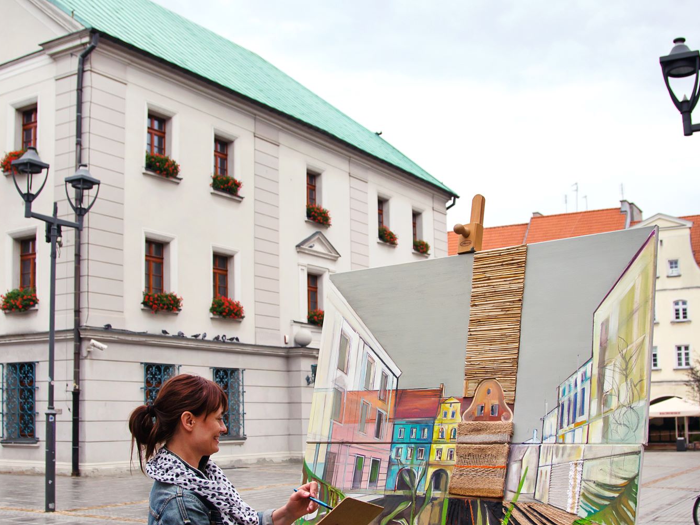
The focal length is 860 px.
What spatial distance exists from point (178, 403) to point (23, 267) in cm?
2057

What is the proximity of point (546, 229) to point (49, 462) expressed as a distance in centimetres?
4821

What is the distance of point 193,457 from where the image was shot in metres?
2.84

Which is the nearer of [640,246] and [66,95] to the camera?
[640,246]

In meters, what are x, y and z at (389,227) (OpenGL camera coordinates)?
(1.48, 1.32, -32.93)

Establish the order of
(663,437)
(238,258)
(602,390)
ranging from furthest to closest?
(663,437)
(238,258)
(602,390)

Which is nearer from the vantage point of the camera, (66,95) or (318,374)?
(318,374)

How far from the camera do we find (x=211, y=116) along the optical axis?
25.0 meters

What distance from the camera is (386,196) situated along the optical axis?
1296 inches

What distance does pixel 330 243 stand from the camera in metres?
29.1

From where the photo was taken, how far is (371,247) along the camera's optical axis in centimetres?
3157

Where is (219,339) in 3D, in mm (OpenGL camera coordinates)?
(-3599, -2144, -23667)

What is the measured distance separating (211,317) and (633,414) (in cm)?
2118

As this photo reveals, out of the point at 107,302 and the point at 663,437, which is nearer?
the point at 107,302

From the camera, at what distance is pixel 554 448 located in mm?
3525

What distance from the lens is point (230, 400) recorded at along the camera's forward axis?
24.1m

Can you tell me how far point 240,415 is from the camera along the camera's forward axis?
79.8 feet

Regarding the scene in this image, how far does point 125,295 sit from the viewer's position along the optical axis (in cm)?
2144

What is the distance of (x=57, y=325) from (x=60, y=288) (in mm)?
896

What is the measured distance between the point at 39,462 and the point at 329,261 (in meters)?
12.1

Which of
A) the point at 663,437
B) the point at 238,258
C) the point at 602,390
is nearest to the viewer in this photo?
the point at 602,390

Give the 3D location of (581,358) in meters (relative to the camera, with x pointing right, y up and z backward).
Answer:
(0.98, -0.41, -3.65)

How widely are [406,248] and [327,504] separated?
3023 centimetres
